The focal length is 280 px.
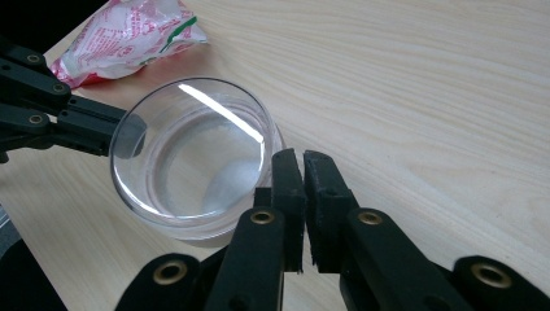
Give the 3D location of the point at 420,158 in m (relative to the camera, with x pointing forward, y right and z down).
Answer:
(0.214, 0.111, 0.003)

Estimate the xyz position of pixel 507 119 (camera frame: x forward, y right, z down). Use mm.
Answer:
(213, 178, -27)

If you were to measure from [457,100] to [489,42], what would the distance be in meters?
0.073

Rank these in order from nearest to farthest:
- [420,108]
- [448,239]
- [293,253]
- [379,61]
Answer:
[293,253] → [448,239] → [420,108] → [379,61]

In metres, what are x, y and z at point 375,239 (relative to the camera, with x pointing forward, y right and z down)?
(0.062, 0.022, 0.019)

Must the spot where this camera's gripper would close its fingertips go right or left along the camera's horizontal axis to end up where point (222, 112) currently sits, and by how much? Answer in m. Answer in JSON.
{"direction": "left", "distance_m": 0.037}

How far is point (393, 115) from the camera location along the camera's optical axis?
0.236 metres

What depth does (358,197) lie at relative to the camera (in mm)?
210

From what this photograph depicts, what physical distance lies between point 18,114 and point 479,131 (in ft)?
0.973

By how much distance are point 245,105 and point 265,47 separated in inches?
7.42

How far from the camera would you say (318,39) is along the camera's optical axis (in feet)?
0.977

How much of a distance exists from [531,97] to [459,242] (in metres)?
0.133

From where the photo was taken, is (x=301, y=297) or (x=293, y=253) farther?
(x=301, y=297)

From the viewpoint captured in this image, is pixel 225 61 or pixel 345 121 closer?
pixel 345 121

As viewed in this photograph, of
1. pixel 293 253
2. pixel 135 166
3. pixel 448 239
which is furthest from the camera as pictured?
pixel 448 239

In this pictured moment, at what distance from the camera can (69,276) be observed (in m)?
0.232

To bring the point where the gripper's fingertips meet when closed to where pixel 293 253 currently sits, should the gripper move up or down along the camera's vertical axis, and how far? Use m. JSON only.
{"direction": "down", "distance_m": 0.020}

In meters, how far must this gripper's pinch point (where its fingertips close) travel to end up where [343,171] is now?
0.119

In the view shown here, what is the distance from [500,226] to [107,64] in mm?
365

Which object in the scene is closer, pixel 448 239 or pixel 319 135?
pixel 448 239

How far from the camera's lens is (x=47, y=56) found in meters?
0.404

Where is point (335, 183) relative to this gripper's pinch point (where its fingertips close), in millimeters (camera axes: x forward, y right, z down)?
(-32, 9, 2)

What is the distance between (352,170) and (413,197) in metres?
0.047

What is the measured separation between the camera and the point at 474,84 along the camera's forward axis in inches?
9.17

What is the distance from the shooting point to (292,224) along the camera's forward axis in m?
0.076

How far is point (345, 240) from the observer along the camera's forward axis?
0.072 metres

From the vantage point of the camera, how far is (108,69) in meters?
0.295
